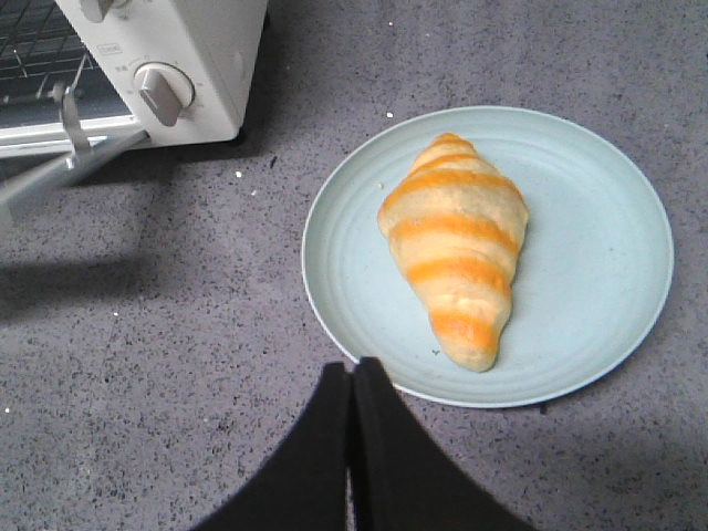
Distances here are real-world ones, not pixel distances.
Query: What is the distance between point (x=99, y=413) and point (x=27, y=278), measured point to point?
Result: 12.5 cm
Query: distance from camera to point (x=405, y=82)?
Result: 41.9 cm
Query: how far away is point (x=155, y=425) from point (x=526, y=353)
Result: 20.4 cm
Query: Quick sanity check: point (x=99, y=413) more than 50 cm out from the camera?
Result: no
